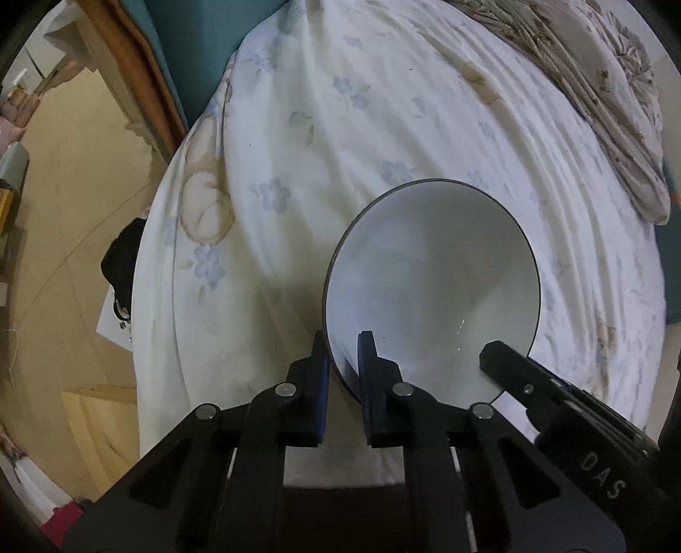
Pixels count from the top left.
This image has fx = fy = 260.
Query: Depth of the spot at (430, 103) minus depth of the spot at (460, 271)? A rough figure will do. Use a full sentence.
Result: The difference in camera distance, the spot at (430, 103) minus the spot at (460, 271), is 4 centimeters.
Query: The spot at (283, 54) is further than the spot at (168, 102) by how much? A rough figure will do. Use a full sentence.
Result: In this image, the spot at (283, 54) is behind the spot at (168, 102) by roughly 4 centimeters.
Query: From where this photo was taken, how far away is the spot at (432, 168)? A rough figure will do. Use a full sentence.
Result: The distance between the camera and the spot at (432, 168) comes out to 17 centimeters.
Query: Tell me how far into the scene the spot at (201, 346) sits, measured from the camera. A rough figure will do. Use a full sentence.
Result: The picture puts the spot at (201, 346) at a depth of 12 centimeters.
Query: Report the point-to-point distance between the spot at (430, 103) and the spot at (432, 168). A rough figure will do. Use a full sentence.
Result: The 3D distance between the spot at (430, 103) and the spot at (432, 168) comes to 7 centimeters.
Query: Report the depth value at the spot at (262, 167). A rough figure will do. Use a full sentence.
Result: Judging by eye, the spot at (262, 167) is 14 centimeters from the camera.
